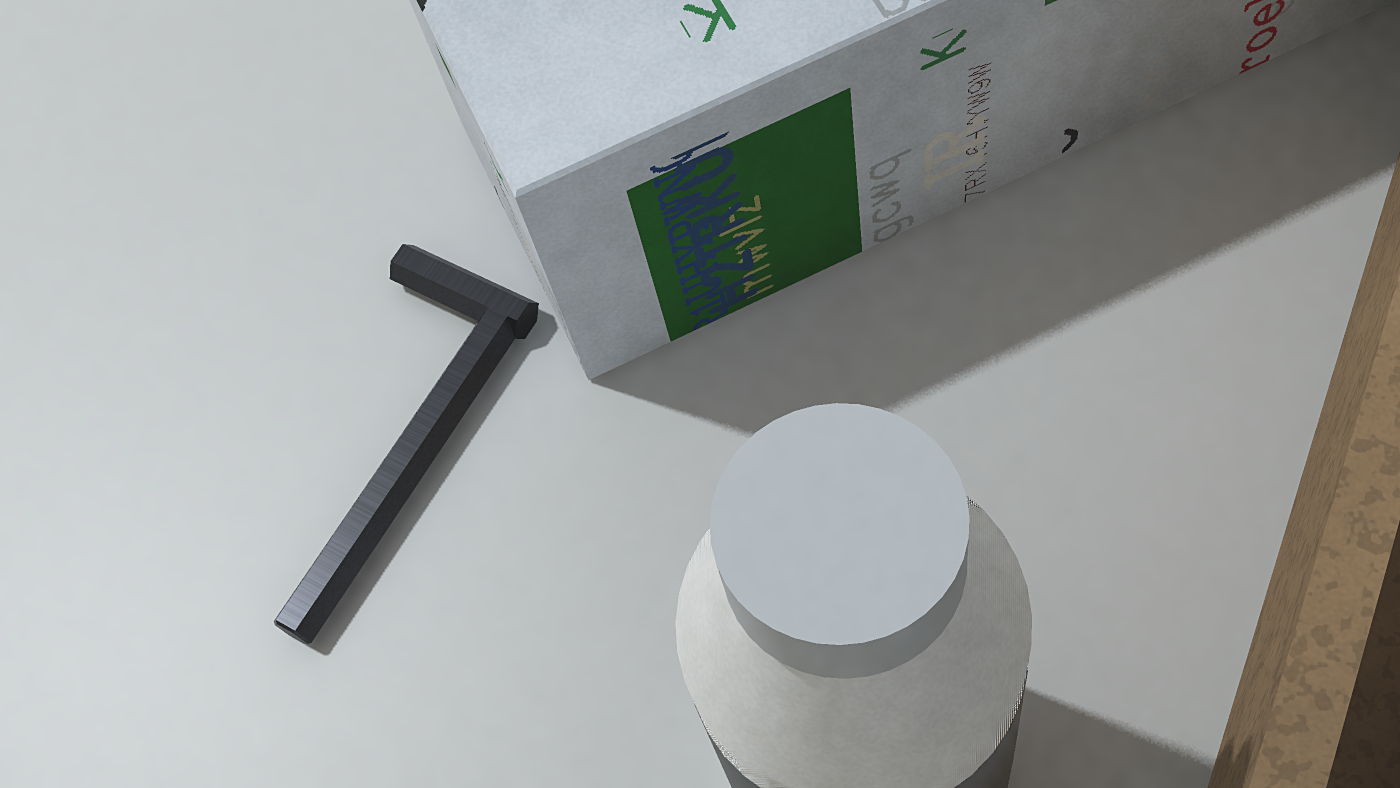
The camera's distance to the bottle near <853, 613> comes out to 0.193 m.
The distance between the lens and point <1004, 217> is 0.348 m.
The distance between the lens and point <839, 703> is 0.209 m.
The depth of point <229, 320> exceeds that of point <827, 649> by 0.166 m.
From where the picture was taken, the hex key near <420, 434> is about 0.333 m away.
The estimated depth of point <775, 407> from the camera is 0.335 m.
A straight line from the bottle near <853, 613> to point <839, 703> would be 0.020 m long.
